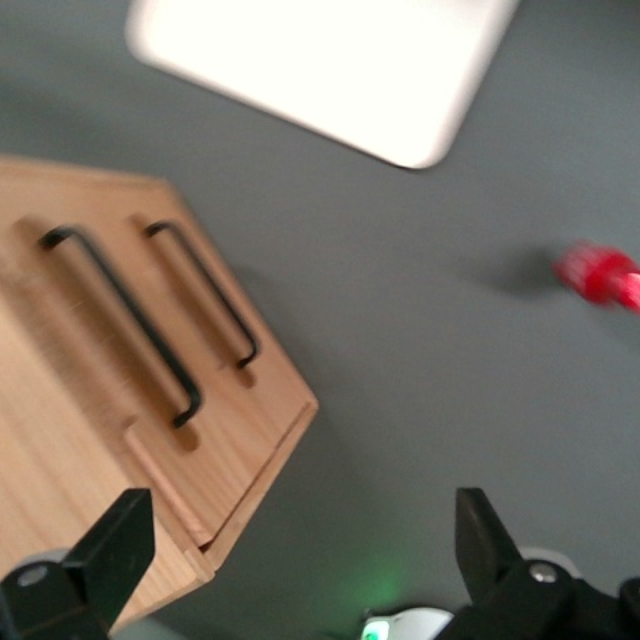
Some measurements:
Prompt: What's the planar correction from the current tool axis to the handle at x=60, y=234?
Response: Move the gripper 18.5 cm to the left and 8.8 cm up.

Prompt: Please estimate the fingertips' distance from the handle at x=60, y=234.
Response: Distance is 30.2 cm.

